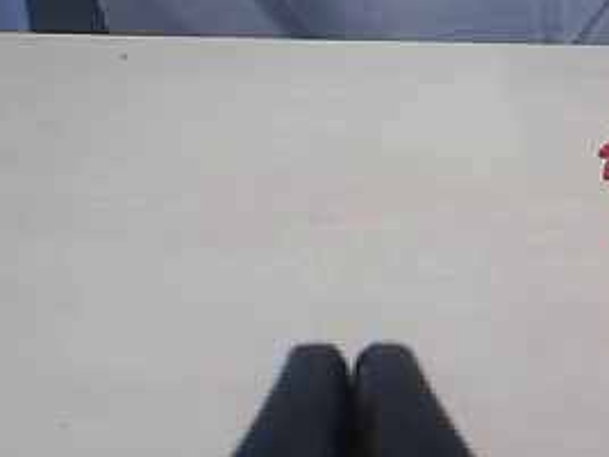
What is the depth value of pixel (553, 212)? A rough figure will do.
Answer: 519 mm
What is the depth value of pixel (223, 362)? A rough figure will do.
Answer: 436 mm
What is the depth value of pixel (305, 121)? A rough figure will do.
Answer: 600 mm
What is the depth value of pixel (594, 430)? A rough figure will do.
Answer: 400 mm
